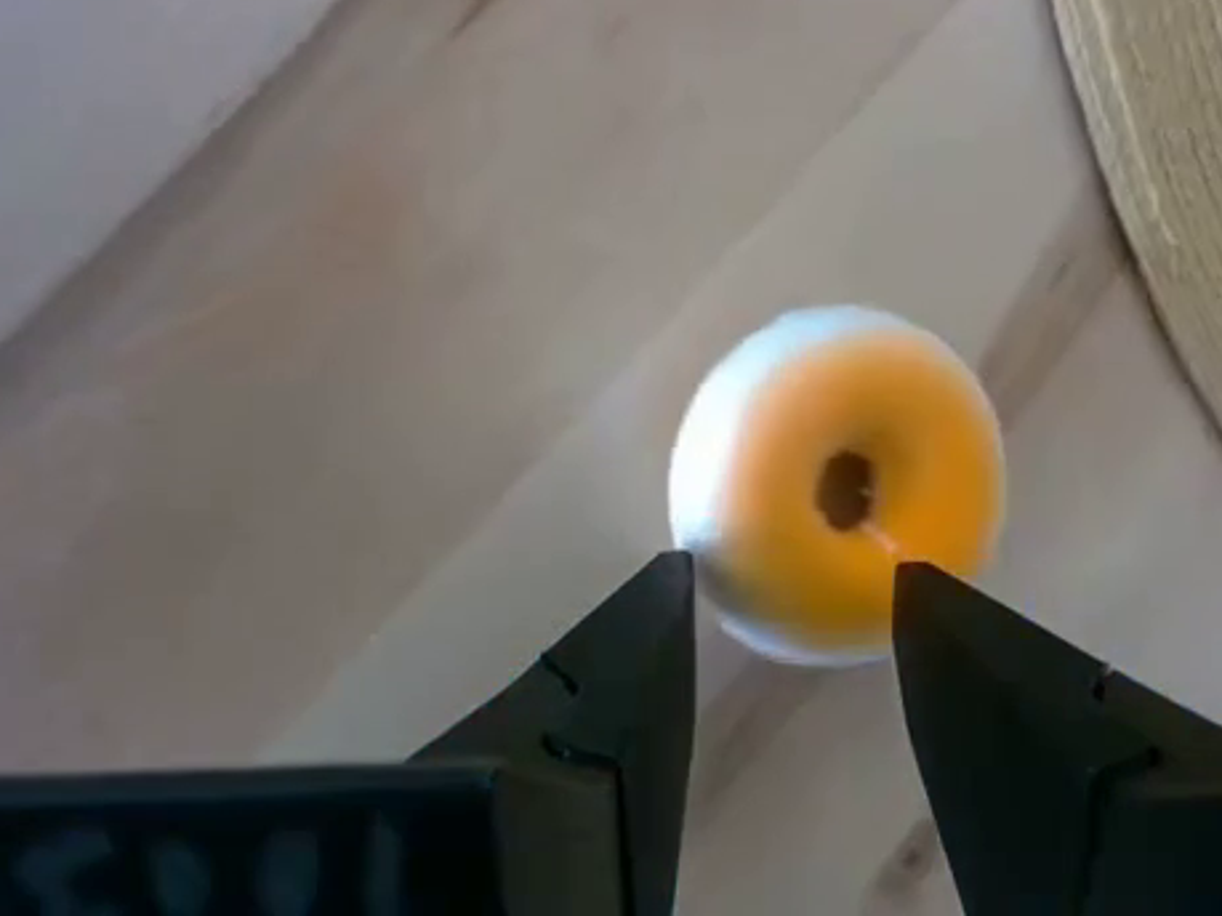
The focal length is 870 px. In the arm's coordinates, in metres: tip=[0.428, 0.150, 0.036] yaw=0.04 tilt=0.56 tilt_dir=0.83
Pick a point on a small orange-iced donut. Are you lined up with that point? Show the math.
Small orange-iced donut: pixel (834, 480)
Spot straight below the gripper: (781, 586)
Error right in the picture ≈ 0.009 m
Error up in the picture ≈ 0.015 m
Picture right, in the arm's axes = (cos(yaw), sin(yaw)) = (cos(0.04), sin(0.04)) = (0.999, 0.040)
Picture up, in the arm's axes = (-sin(yaw), cos(yaw)) = (-0.040, 0.999)
Move = error right × picture right + error up × picture up = 0.009 × (0.999, 0.040) + 0.015 × (-0.040, 0.999) = (0.008, 0.015) m
New position = tip + move = (0.428, 0.150) + (0.008, 0.015) = (0.436, 0.165) m
Length of the move = √(0.008² + 0.015²) = 0.017 m
Lined up (within 0.02 m)? 0.017 < 0.02, so yes
